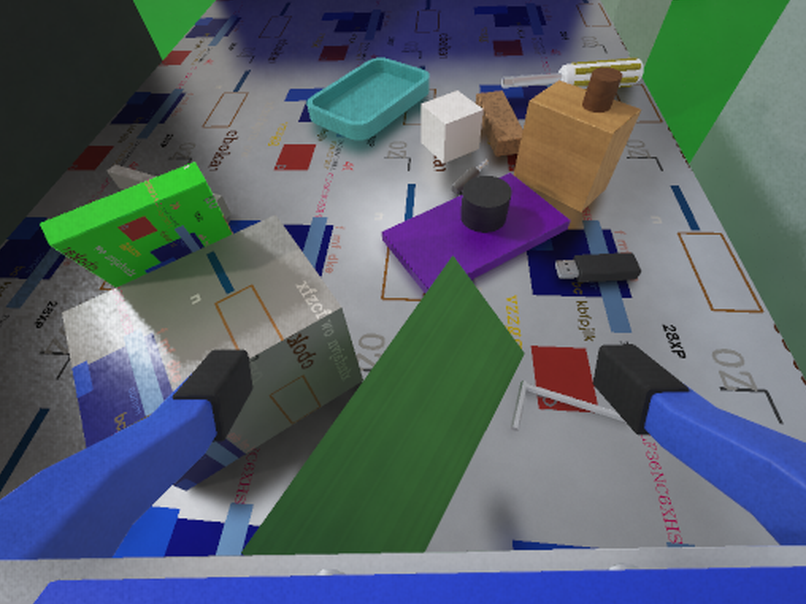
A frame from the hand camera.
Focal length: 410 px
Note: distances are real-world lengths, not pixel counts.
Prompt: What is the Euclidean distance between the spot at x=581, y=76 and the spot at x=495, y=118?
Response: around 107 mm

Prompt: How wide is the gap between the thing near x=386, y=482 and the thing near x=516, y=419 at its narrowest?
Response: around 5 mm

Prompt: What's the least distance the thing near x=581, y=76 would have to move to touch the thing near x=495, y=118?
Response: around 16 mm

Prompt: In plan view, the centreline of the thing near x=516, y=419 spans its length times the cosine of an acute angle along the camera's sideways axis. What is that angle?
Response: around 21°

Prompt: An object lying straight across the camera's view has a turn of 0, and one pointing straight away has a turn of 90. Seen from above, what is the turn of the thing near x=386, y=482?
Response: around 58°

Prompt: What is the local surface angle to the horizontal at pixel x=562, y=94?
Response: around 0°

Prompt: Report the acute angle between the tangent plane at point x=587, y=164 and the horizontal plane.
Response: around 90°

